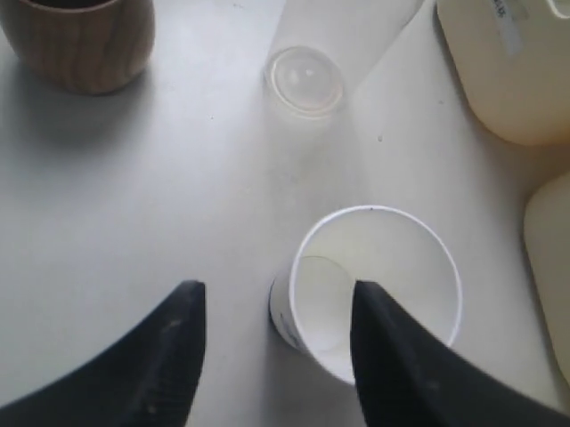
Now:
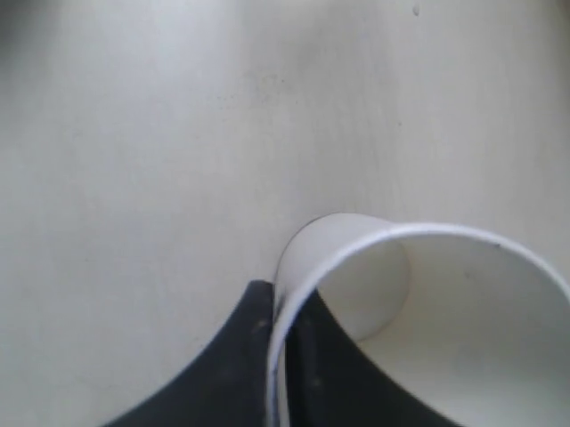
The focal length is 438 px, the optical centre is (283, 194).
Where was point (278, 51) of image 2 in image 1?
[290, 158]
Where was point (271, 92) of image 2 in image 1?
[284, 184]
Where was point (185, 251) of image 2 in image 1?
[222, 288]
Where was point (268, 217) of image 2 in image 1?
[280, 268]
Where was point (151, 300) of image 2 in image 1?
hidden
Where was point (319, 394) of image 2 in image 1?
on the gripper
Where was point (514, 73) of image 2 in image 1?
[446, 182]
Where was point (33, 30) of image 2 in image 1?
[133, 136]
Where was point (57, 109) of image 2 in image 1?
[144, 187]
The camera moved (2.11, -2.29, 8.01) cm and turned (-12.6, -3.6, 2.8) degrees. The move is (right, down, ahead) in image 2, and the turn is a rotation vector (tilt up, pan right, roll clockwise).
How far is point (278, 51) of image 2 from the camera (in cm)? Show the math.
Same point in image 1: (290, 158)
Lens distortion: small
With the camera's turn undone = (290, 158) rotated by (12.6, 3.6, -2.8) degrees = (314, 56)
Shift in x = 314 − 278 = 36 px
Pixels from centre = 314 − 283 = 31 px
Depth = (focal length × move right − pixels from centre × move ahead) ÷ shift = (438 × 2.11 − 31 × 8.01) ÷ 36 = (924.18 − 248.31) ÷ 36 = 675.87 ÷ 36 = 18.8 cm
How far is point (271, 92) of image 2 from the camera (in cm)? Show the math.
Same point in image 1: (284, 184)
Lens distortion: small
With the camera's turn undone = (284, 184) rotated by (12.6, 3.6, -2.8) degrees = (309, 85)
Shift in x = 309 − 271 = 38 px
Pixels from centre = 309 − 283 = 26 px
Depth = (focal length × move right − pixels from centre × move ahead) ÷ shift = (438 × 2.11 − 26 × 8.01) ÷ 38 = (924.18 − 208.26) ÷ 38 = 715.92 ÷ 38 = 18.8 cm
